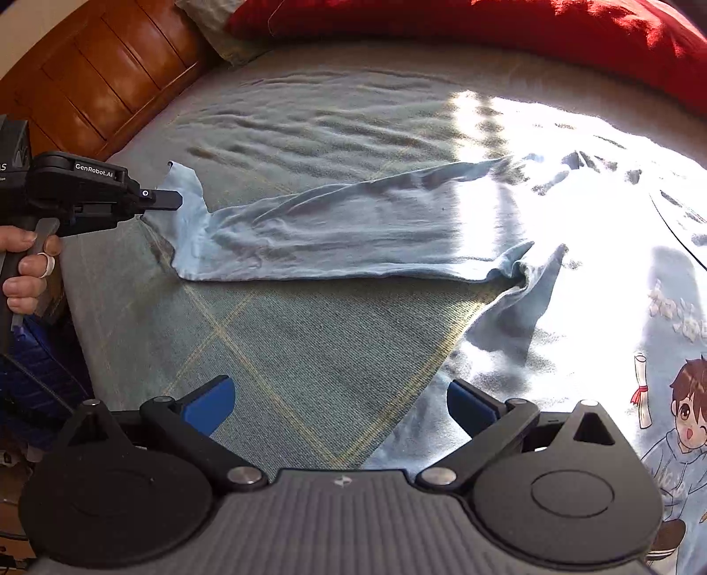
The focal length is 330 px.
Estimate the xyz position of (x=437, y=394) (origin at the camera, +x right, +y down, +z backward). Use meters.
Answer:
(0.058, 0.055, -0.191)

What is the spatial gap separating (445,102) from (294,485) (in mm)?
441

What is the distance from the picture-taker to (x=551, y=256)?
7.69 inches

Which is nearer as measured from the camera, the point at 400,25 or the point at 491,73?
the point at 491,73

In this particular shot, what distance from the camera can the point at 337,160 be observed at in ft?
1.14

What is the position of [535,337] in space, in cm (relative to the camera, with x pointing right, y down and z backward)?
(12.4, 2.1, -18.5)

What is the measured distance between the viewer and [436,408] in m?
0.19

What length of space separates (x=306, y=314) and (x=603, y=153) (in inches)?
13.42

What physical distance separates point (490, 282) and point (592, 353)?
0.09m

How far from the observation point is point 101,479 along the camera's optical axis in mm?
45

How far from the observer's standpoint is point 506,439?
0.07 m

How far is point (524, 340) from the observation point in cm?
18.7

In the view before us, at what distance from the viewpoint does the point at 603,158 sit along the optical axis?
227mm

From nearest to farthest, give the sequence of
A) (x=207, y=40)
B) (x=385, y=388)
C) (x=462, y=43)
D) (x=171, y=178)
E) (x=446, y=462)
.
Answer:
(x=446, y=462) → (x=385, y=388) → (x=171, y=178) → (x=462, y=43) → (x=207, y=40)

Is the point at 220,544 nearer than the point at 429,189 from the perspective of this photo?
Yes

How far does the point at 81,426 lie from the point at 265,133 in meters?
0.47

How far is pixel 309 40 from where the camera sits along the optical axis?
2.150 feet
